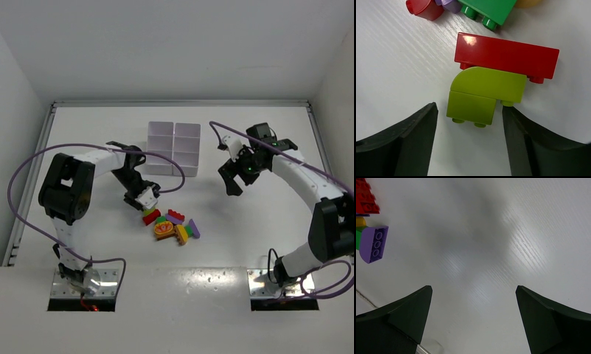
> how much left or right till im lined up with the lime-green brick at (483, 94)
Roughly is fine. Say it as you would aloud.
right by one centimetre
> I need to center on the red brick at (505, 56). Shift left or right?
right
> How far in the gripper's pointing direction does the red brick at (505, 56) lie beyond the fingertips? Roughly is fine. Say it as you would aloud.
one centimetre
> What's the range from the camera to the lime-green brick at (483, 94)? Roughly is fine. Say it as you would aloud.
thirteen centimetres
